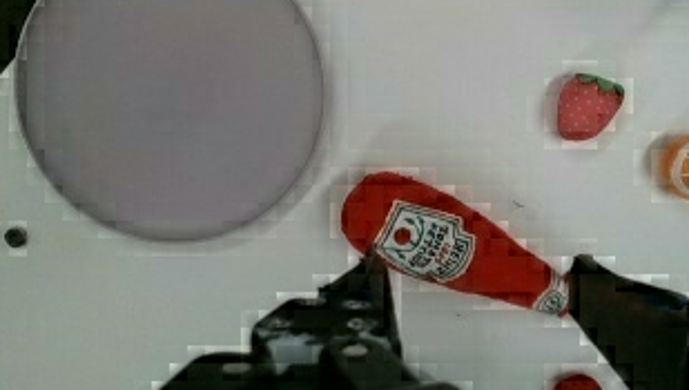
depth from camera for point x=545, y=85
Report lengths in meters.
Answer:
0.566
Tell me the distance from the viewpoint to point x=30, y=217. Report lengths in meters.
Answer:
0.551
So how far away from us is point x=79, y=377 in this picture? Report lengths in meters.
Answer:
0.559
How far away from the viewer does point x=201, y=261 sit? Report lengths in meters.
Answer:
0.563
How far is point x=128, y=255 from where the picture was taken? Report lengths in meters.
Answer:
0.555
